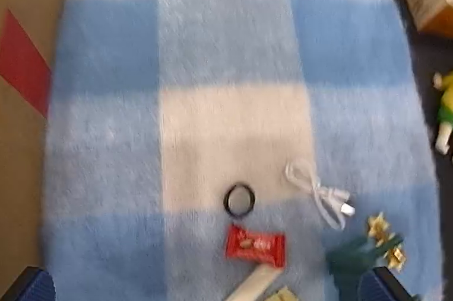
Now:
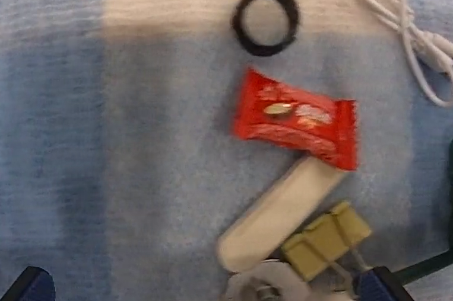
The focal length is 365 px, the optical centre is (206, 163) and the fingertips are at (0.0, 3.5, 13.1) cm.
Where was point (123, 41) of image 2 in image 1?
[173, 213]
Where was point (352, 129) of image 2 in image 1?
[283, 249]
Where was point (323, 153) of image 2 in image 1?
[269, 262]
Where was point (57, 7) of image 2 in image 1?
[138, 194]
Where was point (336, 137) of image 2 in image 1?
[275, 254]
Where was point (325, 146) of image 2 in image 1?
[269, 258]
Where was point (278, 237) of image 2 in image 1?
out of view
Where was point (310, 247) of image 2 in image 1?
out of view
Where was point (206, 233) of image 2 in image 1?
out of view
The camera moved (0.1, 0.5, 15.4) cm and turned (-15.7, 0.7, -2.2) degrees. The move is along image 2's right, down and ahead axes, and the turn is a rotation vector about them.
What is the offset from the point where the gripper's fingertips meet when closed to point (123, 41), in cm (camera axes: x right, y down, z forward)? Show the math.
Same point in image 1: (173, 213)
Lens distortion: too large to triangulate
Depth by eye ≈ 12.3 cm
Right of the camera ≈ -3.0 cm
Down from the camera ≈ -4.4 cm
Offset = (right, down, depth) − fingertips = (-3.0, -4.4, 12.3) − (0.0, 3.5, 13.1) = (-3.0, -7.9, -0.8) cm
Between the fingers? no
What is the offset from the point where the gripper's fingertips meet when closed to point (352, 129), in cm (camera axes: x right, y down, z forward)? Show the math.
Same point in image 1: (283, 249)
Lens distortion: small
With the camera's turn undone = (283, 249) rotated by (15.7, -0.7, 2.2) degrees = (275, 150)
Shift in x = 275 − 352 = -77 px
Pixels from centre = 275 − 206 = 69 px
Depth = (focal length × move right − pixels from centre × move ahead) ÷ shift = (365 × 0.1 − 69 × 15.4) ÷ (-77) = (36.5 − 1062.6) ÷ (-77) = -1026.1 ÷ (-77) = 13.3 cm
Right of the camera ≈ 5.6 cm
Down from the camera ≈ -1.3 cm
Offset = (right, down, depth) − fingertips = (5.6, -1.3, 13.3) − (0.0, 3.5, 13.1) = (5.6, -4.8, 0.2) cm
Between the fingers? no
